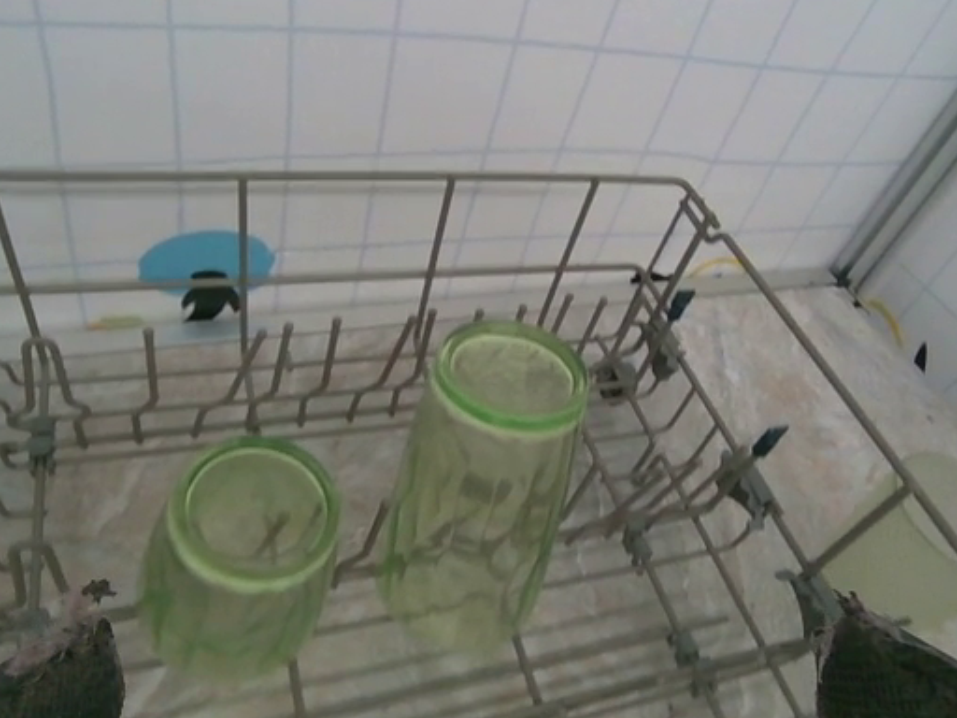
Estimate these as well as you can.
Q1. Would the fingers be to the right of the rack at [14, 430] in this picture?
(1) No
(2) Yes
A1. 2

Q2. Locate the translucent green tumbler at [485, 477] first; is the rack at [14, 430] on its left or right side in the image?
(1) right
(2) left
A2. 2

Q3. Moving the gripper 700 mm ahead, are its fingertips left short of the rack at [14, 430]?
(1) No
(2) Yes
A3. 1

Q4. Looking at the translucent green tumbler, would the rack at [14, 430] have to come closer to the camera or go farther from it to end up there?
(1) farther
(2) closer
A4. 2

